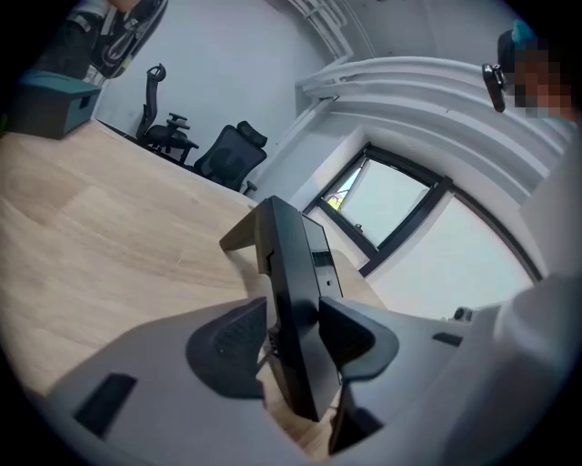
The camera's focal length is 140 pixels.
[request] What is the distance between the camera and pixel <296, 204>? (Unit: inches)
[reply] Roughly 54.6 inches from the viewpoint.
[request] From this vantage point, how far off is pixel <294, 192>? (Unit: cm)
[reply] Around 131.8 centimetres.
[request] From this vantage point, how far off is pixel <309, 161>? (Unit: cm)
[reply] About 133.2 centimetres.
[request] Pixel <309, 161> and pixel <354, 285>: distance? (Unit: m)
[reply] Roughly 1.272 metres in a straight line.
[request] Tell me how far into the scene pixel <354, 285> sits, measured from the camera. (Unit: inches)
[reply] 18.3 inches or so.
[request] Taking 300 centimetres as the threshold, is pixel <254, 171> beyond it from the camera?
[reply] No.
